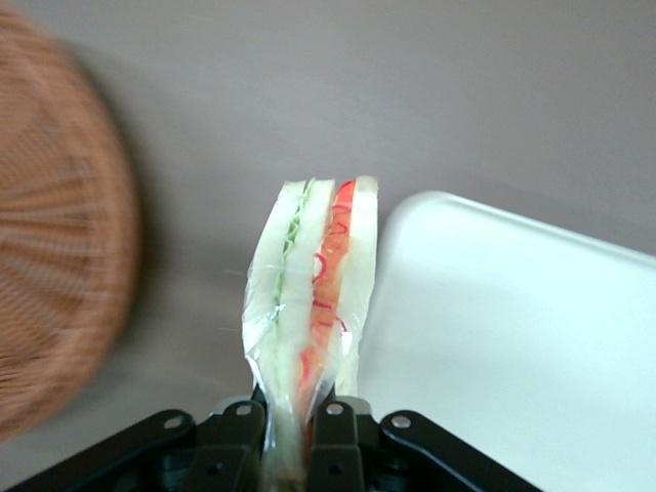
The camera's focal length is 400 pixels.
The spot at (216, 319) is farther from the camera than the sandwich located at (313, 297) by 15.0 centimetres.
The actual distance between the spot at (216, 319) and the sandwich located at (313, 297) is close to 17.1 centimetres.
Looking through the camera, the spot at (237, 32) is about 26.4 centimetres away.
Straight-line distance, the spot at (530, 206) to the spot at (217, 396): 26.5 centimetres.
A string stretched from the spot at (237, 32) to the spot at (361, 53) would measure 8.4 centimetres.
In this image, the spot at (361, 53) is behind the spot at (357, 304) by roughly 12.2 centimetres.
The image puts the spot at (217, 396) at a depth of 29.6 centimetres.
